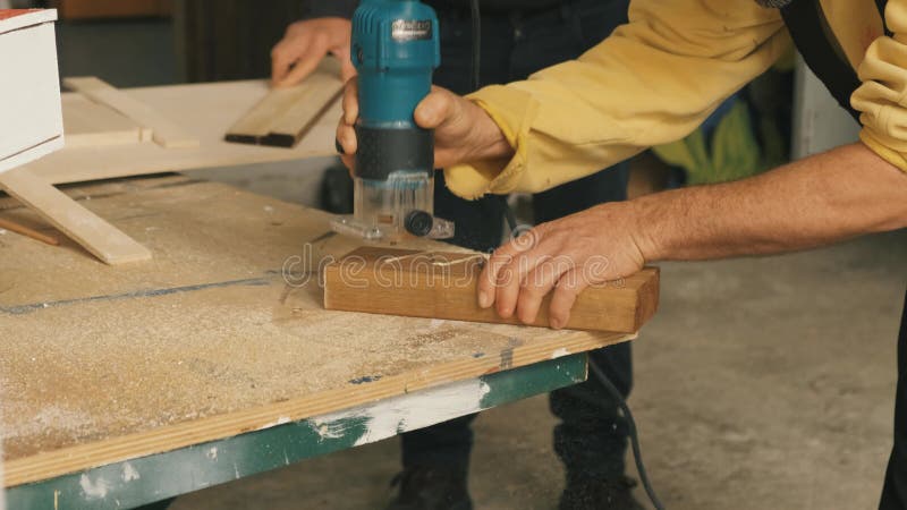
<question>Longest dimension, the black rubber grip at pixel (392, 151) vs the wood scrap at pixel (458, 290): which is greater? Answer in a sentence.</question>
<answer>Out of the black rubber grip at pixel (392, 151) and the wood scrap at pixel (458, 290), the one that is bigger in person is the wood scrap.</answer>
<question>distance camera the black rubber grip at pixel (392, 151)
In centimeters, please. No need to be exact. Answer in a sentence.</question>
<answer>The black rubber grip at pixel (392, 151) sits 148 centimeters from the camera.</answer>
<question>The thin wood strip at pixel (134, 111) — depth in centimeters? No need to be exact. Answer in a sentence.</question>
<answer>The range from the camera to the thin wood strip at pixel (134, 111) is 221 centimeters.</answer>
